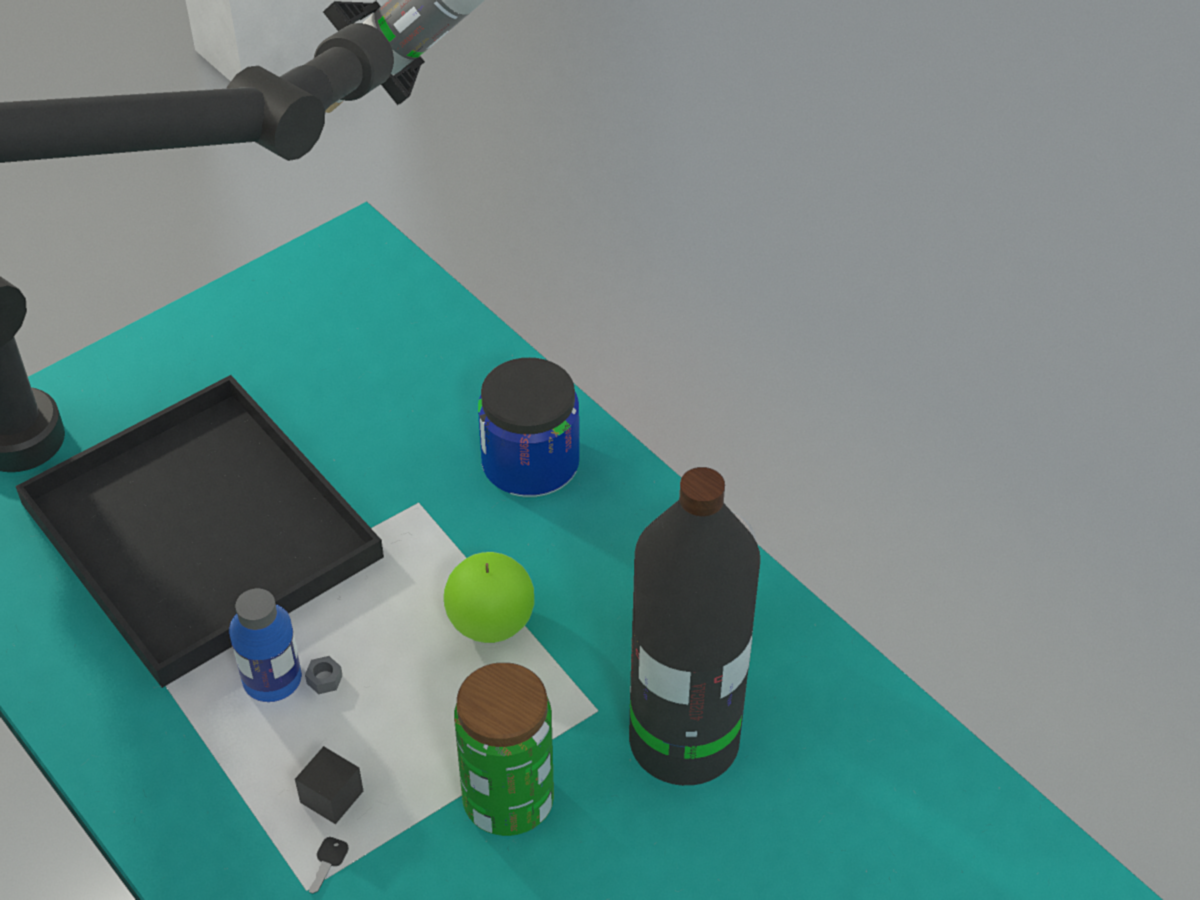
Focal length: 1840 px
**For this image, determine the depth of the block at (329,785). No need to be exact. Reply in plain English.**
It's about 1.4 m away.

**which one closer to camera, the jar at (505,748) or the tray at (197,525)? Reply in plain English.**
The jar is nearer the lens.

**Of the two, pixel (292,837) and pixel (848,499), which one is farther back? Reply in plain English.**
It's pixel (848,499).

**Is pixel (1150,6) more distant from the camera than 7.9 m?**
nope

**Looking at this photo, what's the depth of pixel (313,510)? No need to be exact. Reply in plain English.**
It's about 1.6 m away.

